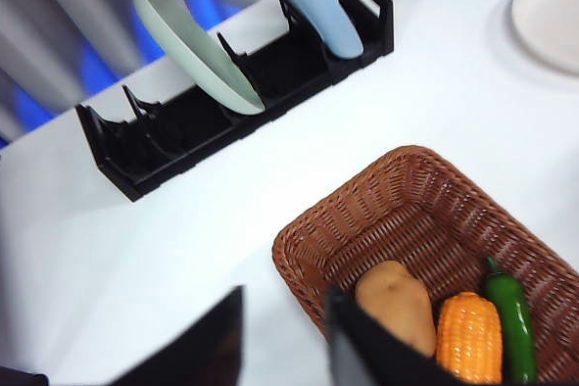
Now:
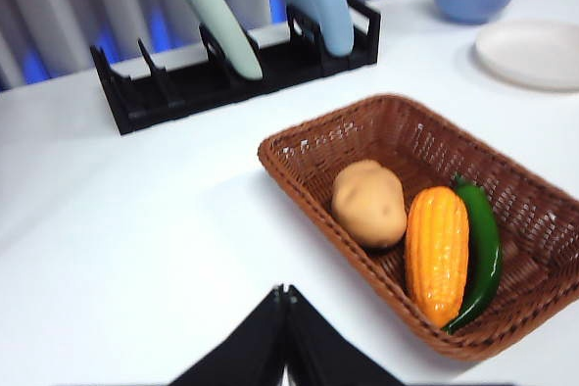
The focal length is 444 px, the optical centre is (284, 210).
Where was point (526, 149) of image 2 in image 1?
[571, 180]
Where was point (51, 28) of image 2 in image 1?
[29, 73]
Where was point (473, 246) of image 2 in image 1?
[507, 357]
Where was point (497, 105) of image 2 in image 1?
[538, 109]
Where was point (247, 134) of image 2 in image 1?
[258, 186]
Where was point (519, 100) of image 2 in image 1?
[565, 97]
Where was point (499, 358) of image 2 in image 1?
out of view
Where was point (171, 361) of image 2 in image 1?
out of view
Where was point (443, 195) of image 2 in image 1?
[473, 313]
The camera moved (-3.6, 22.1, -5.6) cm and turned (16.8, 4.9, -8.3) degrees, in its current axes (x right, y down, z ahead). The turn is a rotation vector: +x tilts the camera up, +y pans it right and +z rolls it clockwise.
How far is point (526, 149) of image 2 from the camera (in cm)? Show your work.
Match in image 1: (571, 180)
Lens distortion: small
Without the rotation = (571, 180) rotated by (-16.8, -4.9, 8.3) degrees = (521, 349)
Disparity in y = 349 − 149 = 200 px
Pixels from centre = 349 − 210 = 139 px
Depth = (focal length × move down − pixels from centre × move ahead) / disparity = (444 × 22.1 − 139 × (-5.6)) / 200 = (9812.4 − (-778.4)) / 200 = 10590.8 / 200 = 53.0 cm
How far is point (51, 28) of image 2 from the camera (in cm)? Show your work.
Match in image 1: (29, 73)
Lens distortion: small
Without the rotation = (29, 73) rotated by (-16.8, -4.9, 8.3) degrees = (6, 166)
Disparity in y = 166 − 28 = 138 px
Pixels from centre = 166 − 210 = -44 px
Depth = (focal length × move down − pixels from centre × move ahead) / disparity = (444 × 22.1 − (-44) × (-5.6)) / 138 = (9812.4 − 246.4) / 138 = 9566 / 138 = 69.3 cm
